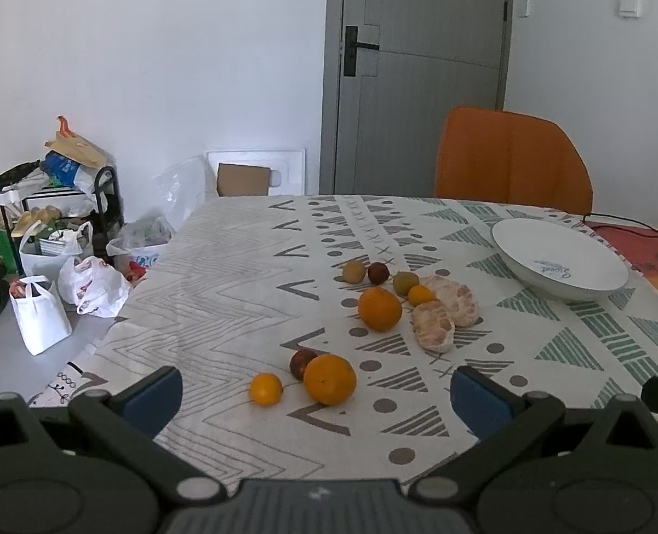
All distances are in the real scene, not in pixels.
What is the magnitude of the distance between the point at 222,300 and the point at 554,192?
94.5 centimetres

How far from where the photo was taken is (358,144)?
1.87 meters

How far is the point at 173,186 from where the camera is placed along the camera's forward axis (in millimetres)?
1706

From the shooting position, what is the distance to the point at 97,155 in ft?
5.46

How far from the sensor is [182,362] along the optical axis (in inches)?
13.13

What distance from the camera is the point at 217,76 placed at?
166.8cm

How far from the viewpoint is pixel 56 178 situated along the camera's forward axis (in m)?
1.56

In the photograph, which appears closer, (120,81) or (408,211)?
(408,211)

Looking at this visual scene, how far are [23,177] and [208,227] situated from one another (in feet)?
5.54

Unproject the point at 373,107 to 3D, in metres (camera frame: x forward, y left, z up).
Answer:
(1.797, -0.211, 0.744)

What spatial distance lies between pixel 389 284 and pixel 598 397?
26.3 cm

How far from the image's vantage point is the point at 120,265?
1694mm

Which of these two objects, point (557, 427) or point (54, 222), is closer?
point (557, 427)

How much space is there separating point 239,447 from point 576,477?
0.811ft

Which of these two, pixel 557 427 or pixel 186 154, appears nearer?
pixel 557 427

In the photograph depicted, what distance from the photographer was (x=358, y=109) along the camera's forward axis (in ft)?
5.90

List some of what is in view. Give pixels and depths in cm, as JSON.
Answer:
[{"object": "patterned tablecloth", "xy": [224, 312], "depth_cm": 39.9}, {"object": "orange chair", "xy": [512, 161], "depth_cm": 99.1}, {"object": "grey door", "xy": [418, 50], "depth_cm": 168.0}, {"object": "empty white plate", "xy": [560, 266], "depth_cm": 52.2}, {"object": "dark plum", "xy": [302, 363], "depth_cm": 32.2}, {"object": "bigger orange", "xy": [330, 379], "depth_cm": 29.5}]

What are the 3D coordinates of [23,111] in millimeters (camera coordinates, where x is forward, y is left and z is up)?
(1576, 1591, 826)
